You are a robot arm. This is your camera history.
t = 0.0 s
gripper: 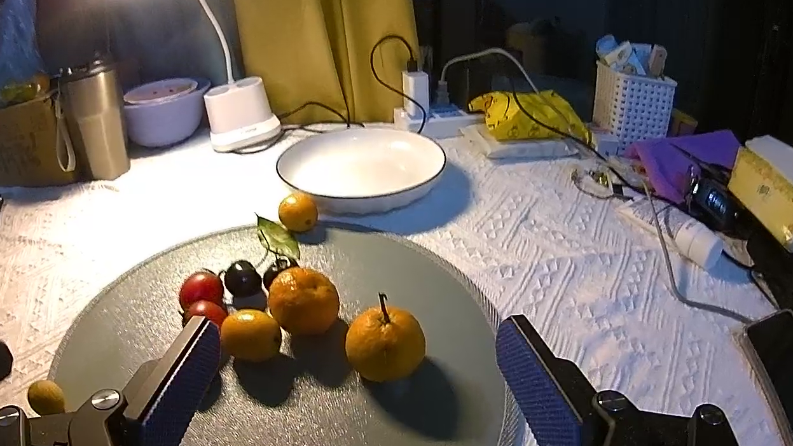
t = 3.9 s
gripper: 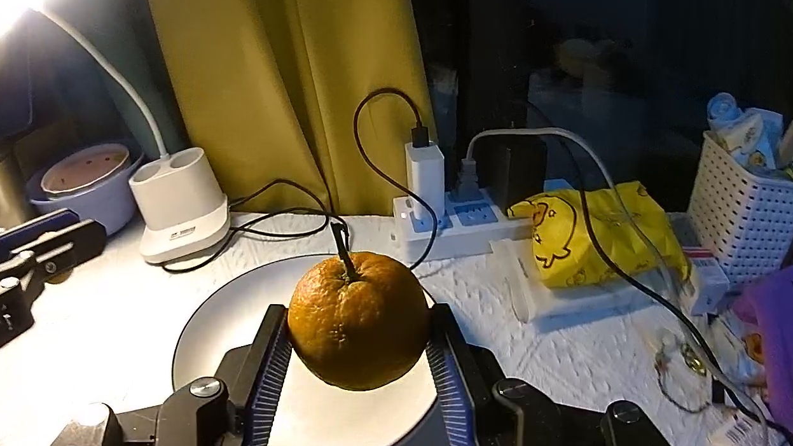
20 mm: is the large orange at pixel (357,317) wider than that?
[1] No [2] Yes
2
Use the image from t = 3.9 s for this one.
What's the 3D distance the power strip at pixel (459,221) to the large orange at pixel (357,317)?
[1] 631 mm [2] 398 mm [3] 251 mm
3
